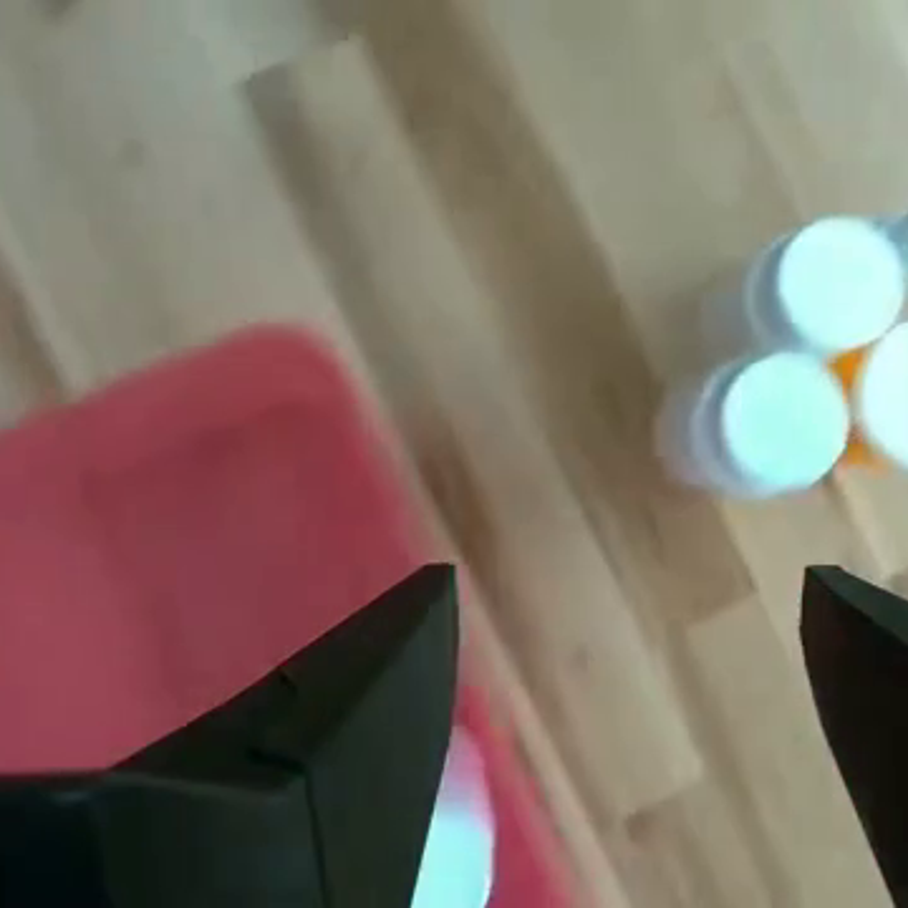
[request] Tell me the end-effector-frame translation to the shallow red plastic tray @ (13, 604). In inches, please. Just the number. Count right and down and forward as positive.
[reply] (-7.2, +3.0, +4.9)
